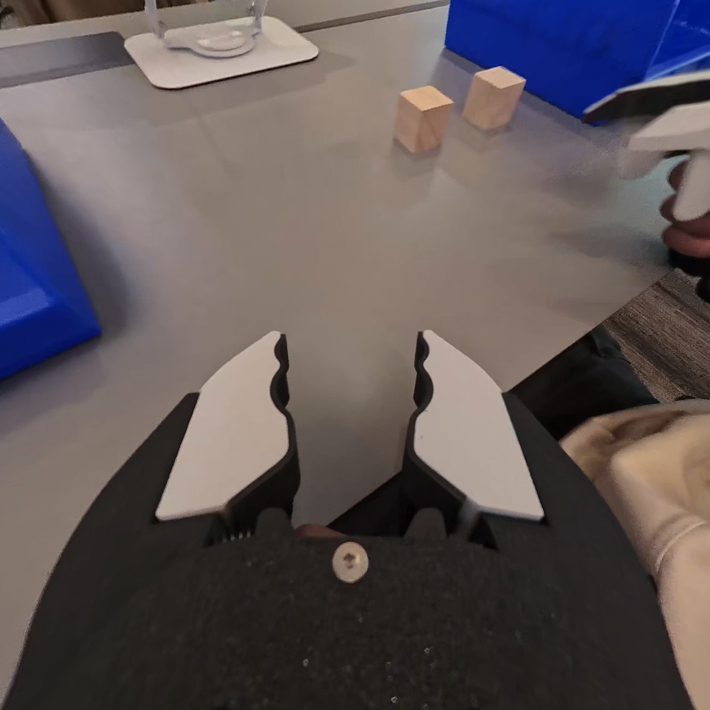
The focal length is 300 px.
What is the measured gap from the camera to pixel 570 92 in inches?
13.78

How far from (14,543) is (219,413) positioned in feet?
0.523

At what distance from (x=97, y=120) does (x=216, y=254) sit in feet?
0.827

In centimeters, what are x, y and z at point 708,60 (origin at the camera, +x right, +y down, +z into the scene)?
(41.2, -34.3, 34.7)

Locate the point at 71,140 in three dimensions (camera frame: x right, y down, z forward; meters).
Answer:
(-0.285, -0.216, 0.300)

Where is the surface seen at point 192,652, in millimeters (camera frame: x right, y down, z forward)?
(-22, 40, 40)

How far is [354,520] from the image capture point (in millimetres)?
159

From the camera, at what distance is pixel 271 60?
39.4 cm

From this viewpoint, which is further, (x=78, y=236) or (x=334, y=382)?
(x=78, y=236)

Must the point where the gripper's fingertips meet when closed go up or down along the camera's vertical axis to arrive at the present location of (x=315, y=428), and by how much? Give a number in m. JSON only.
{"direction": "down", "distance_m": 0.053}

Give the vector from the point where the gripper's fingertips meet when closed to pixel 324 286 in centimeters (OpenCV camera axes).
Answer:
(-2.2, -4.2, 8.2)

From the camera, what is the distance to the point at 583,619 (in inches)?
1.80

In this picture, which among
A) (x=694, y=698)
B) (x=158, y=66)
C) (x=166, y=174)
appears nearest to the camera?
(x=694, y=698)

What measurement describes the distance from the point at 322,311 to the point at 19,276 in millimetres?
221

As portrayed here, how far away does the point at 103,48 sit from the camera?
399 mm

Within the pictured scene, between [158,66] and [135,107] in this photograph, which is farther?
[158,66]

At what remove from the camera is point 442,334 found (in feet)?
0.688

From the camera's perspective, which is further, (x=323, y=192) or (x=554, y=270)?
(x=323, y=192)

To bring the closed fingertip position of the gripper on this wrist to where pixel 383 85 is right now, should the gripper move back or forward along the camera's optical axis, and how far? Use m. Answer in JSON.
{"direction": "forward", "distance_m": 0.237}

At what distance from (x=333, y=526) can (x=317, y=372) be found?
0.286ft

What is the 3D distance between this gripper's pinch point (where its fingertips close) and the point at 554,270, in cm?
19.9

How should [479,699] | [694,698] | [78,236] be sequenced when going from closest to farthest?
[479,699]
[694,698]
[78,236]

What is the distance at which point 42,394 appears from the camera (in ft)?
0.587

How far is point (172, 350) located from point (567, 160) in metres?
0.418

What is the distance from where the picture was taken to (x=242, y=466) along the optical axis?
0.069 m

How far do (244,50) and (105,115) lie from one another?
0.203 m

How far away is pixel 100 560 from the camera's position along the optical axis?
2.07 inches
